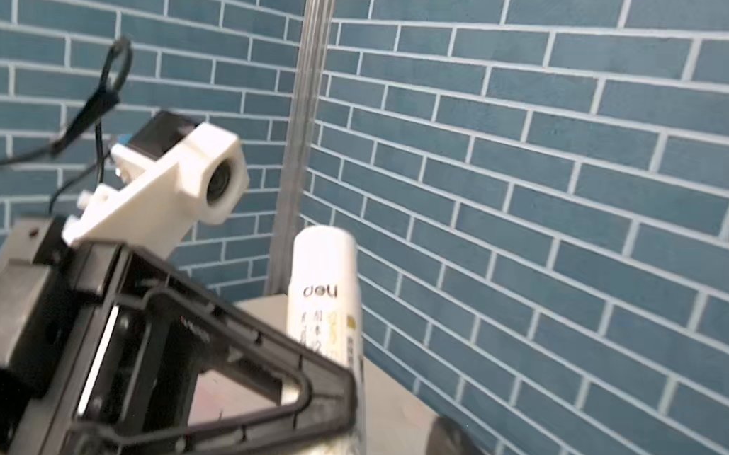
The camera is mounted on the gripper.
3D distance between the point at (696, 426) and the white glue stick @ (326, 308) = 49.8 centimetres.
real distance the point at (81, 58) to the point at (117, 222) = 51.2 centimetres.
closest between the point at (81, 58) and the point at (1, 398) = The point at (1, 398).
more distant of the white glue stick @ (326, 308) / the point at (465, 361) = The point at (465, 361).
nearer item, the point at (77, 238) vs the point at (696, 426) = The point at (77, 238).
camera range to the point at (32, 333) = 11.3 centimetres.
